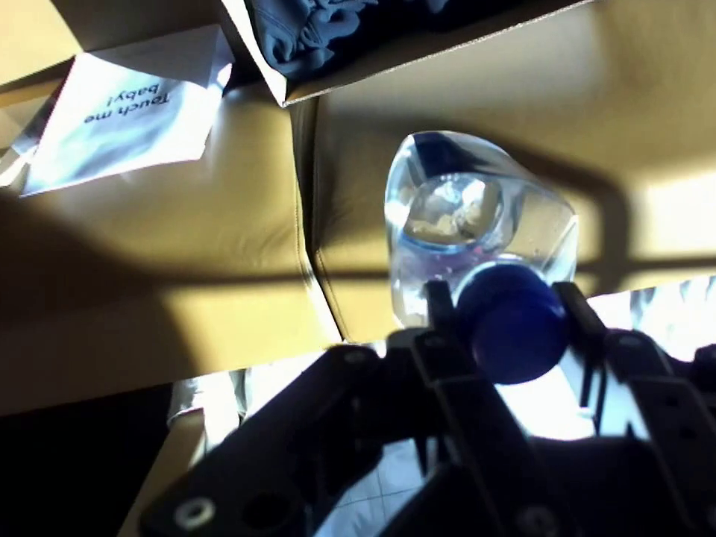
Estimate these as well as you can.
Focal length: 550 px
[request] For this image, is the camera closer to the spot at column 361, row 331 or not, when compared with the spot at column 616, row 400?
1: No
2: Yes
[reply] 1: No
[request] Need the farther of the spot at column 386, row 95 and the spot at column 519, row 459 from the camera.
1: the spot at column 386, row 95
2: the spot at column 519, row 459
[reply] 1: the spot at column 386, row 95
[request] checking depth order, the spot at column 293, row 31 or the spot at column 19, row 91 nearer the camera?
1: the spot at column 293, row 31
2: the spot at column 19, row 91
[reply] 1: the spot at column 293, row 31
[request] In this photo, does the spot at column 38, row 83 lie less than 0.5 m from the point the shot was taken from?
1: No
2: Yes
[reply] 1: No
